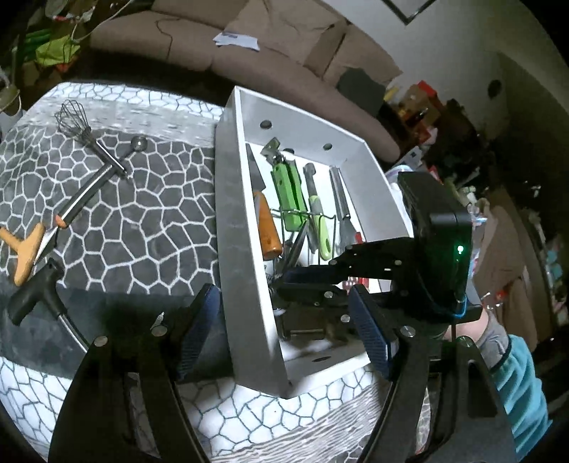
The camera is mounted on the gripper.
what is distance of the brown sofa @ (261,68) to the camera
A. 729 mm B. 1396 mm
A.
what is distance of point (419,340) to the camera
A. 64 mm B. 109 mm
A.
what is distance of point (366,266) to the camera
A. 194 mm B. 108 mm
A.
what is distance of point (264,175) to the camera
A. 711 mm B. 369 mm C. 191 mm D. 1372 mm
B.
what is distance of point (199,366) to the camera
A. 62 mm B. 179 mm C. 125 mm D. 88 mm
B.
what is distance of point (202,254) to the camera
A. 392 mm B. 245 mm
B.
